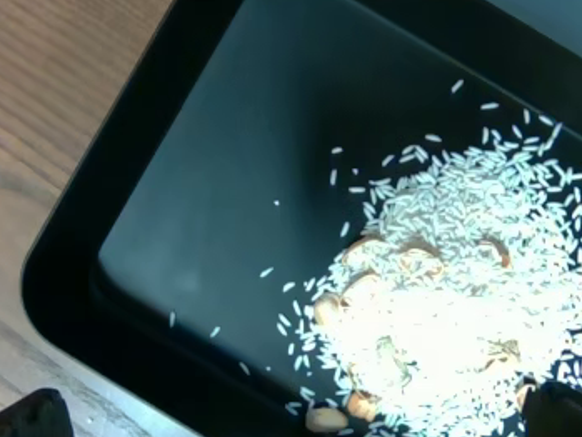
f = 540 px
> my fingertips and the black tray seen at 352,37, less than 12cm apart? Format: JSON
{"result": false}
